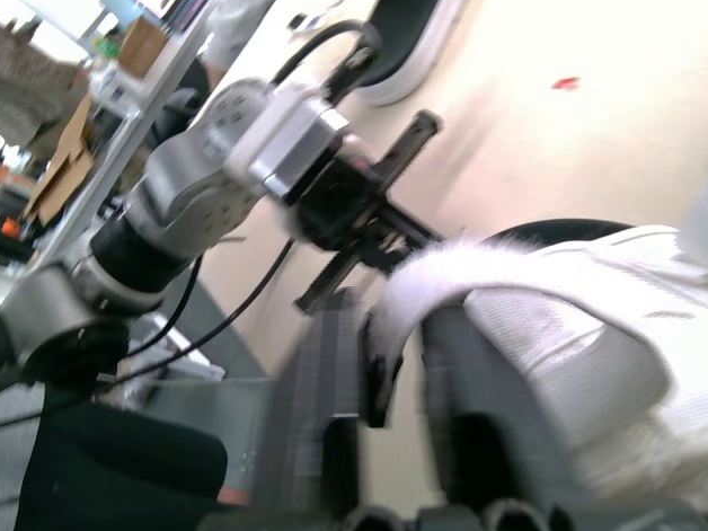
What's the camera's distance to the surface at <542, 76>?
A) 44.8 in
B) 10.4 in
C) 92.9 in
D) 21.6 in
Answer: B
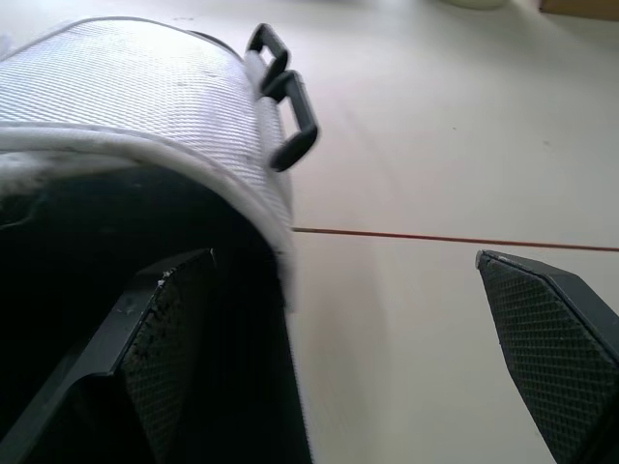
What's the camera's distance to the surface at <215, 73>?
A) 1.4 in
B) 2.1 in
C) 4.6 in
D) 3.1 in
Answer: C
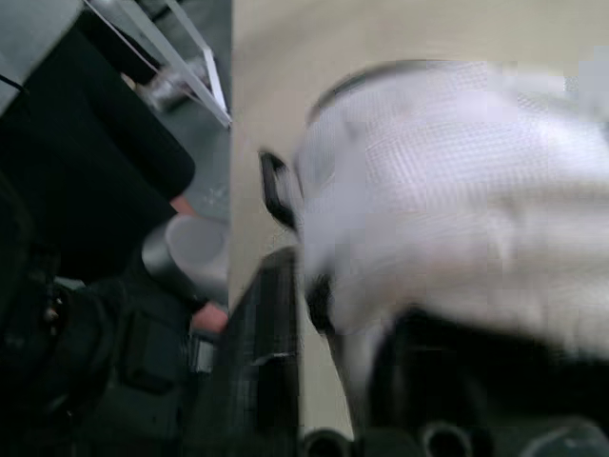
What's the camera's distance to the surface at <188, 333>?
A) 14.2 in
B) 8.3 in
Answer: A
